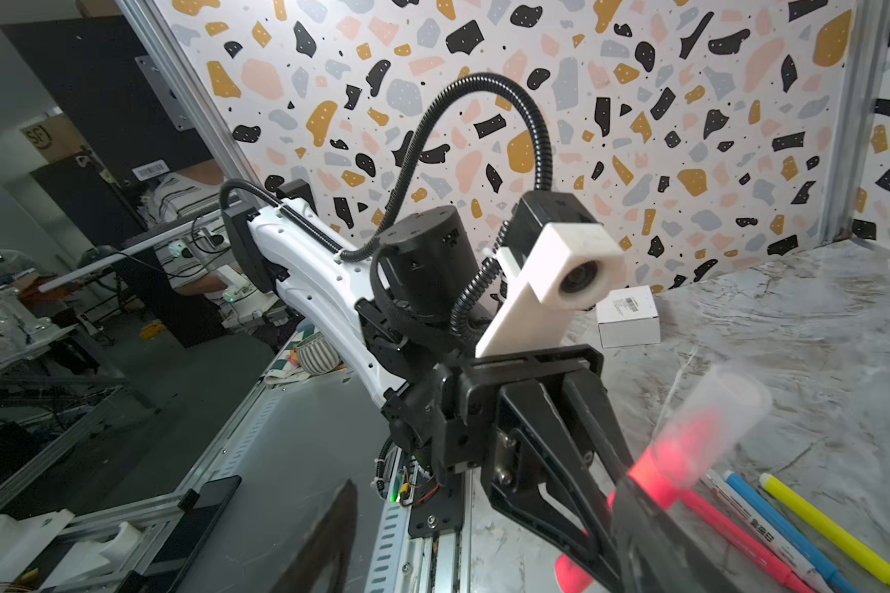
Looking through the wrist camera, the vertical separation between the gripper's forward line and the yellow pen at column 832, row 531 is 219 millimetres down.
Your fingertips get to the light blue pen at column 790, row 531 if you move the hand 274 millimetres to the right, 227 millimetres down and 132 millimetres forward.
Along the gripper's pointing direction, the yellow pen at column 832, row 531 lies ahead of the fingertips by 127 millimetres.
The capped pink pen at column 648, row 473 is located 55 millimetres from the end effector's fingertips.
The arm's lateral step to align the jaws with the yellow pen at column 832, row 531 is 305 millimetres to the right.
